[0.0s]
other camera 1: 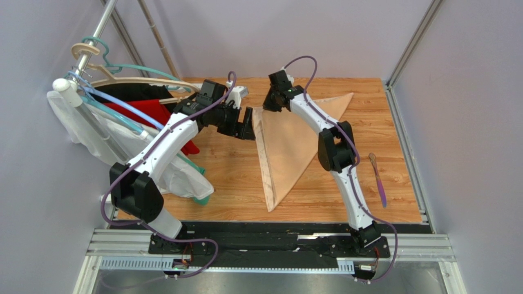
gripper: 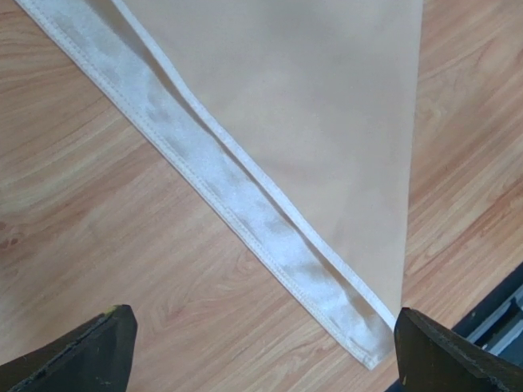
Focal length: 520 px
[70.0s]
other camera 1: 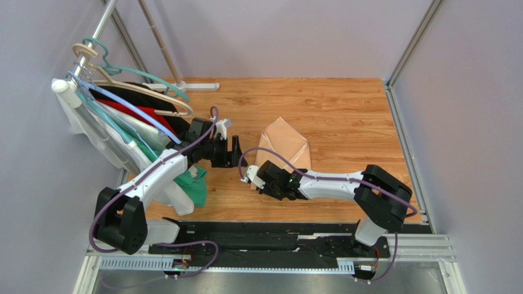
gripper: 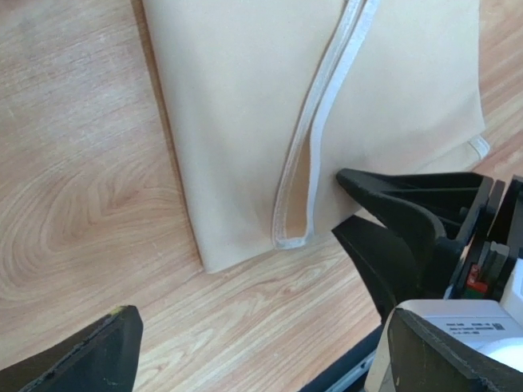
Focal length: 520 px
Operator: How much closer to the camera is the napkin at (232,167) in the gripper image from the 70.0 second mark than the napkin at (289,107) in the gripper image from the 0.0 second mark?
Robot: 83 mm
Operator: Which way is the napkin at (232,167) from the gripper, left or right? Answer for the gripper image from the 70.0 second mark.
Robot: left
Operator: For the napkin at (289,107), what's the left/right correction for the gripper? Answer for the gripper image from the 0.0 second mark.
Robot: 14 mm right
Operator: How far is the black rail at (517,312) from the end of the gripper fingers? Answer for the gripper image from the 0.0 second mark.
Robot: 407 mm
